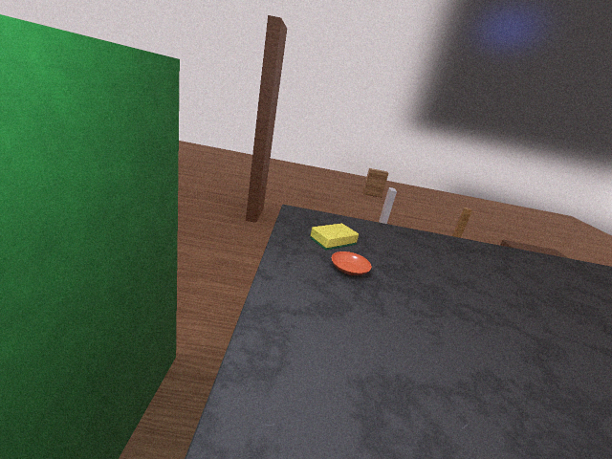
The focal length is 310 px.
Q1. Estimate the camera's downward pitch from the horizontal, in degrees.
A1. 24

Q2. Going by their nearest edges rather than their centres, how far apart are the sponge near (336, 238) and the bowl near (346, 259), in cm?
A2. 4.7

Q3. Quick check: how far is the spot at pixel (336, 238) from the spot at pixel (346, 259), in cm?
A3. 6.8

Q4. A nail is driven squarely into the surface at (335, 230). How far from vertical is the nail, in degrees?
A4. 0

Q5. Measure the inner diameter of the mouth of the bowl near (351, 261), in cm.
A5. 8.7

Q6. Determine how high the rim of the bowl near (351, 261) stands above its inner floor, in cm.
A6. 1.7

